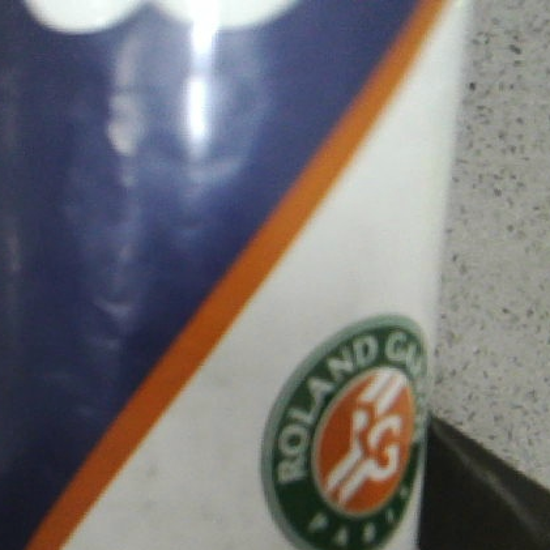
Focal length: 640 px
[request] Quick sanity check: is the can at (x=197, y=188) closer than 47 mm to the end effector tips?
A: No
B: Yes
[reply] A
